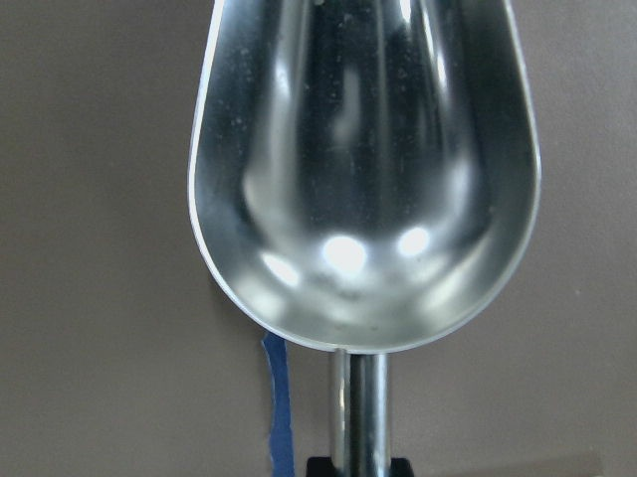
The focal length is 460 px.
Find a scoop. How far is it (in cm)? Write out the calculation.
Position in the image: (363, 173)
Edges: (196, 238), (529, 238)
Size in the image = 529 - 196 = 333 px
True size ≈ 10.7 cm
Depth = focal length × true size / size in the image = 460 × 10.7 / 333 = 14.8 cm
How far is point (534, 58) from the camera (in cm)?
16.9
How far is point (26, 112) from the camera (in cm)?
16.9
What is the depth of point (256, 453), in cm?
19.5
